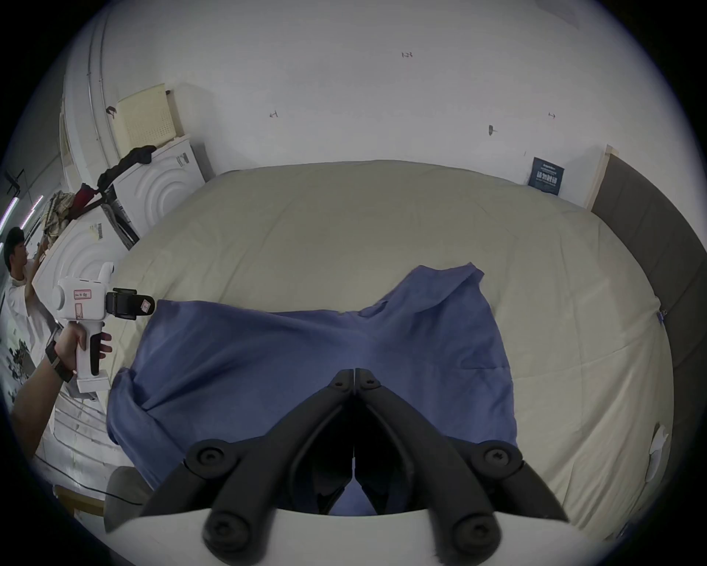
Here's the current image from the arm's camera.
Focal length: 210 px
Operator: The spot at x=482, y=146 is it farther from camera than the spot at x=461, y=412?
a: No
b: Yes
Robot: b
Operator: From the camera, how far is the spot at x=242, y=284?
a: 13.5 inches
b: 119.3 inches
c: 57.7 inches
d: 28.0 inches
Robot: a
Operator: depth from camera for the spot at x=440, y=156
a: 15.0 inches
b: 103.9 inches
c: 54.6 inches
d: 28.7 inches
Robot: d
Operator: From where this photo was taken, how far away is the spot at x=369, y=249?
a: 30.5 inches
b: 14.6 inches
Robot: b
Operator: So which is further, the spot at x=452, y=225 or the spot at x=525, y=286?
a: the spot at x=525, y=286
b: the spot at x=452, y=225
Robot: b
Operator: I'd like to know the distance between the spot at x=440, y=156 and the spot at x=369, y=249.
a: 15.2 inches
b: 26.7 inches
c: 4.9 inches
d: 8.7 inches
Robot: b
